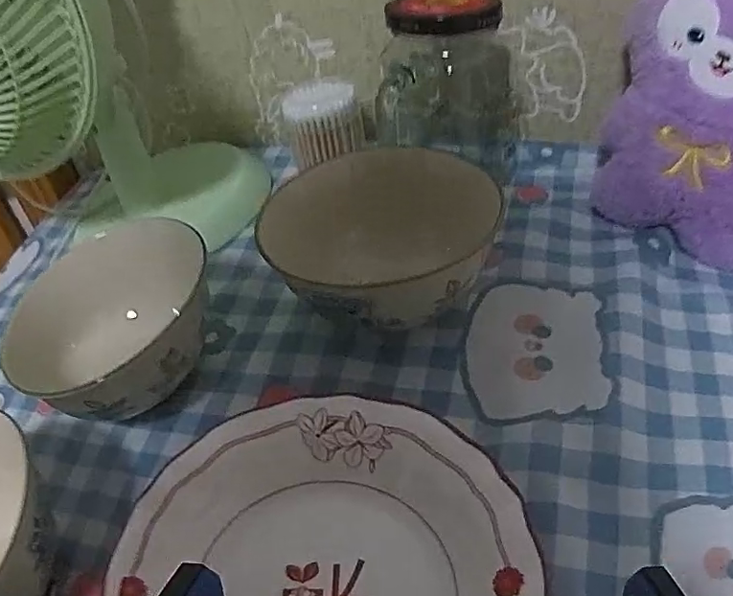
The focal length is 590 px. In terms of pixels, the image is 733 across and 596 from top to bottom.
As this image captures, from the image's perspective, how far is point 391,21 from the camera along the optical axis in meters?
0.333

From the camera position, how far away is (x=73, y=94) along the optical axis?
283 mm

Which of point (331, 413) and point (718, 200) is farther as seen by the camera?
point (718, 200)

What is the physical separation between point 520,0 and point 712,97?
6.19 inches

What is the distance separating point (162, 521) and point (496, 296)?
0.707 ft

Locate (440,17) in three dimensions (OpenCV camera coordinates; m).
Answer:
(0.038, -0.164, 0.313)

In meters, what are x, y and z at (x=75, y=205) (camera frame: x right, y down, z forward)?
(-0.278, -0.099, 0.516)

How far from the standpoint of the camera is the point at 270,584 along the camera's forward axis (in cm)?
22.4

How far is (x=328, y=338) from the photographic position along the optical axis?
0.329m

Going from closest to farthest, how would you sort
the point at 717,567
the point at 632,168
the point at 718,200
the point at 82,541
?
1. the point at 717,567
2. the point at 82,541
3. the point at 718,200
4. the point at 632,168

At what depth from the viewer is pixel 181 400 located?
1.039ft

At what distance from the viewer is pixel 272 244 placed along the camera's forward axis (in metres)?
0.296

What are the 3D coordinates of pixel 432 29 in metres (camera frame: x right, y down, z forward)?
(0.034, -0.159, 0.319)

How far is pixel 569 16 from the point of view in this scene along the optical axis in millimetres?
372

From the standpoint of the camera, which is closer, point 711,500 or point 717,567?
point 717,567

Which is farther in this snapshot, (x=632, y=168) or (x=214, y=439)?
(x=632, y=168)

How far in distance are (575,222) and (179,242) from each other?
246mm

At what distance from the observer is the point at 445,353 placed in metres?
0.310

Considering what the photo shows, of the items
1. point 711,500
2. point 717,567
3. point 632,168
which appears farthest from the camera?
point 632,168

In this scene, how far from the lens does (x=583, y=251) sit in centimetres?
35.3

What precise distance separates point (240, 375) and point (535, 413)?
6.30 inches

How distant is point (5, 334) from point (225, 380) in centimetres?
13.1

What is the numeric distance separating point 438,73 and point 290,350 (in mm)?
185
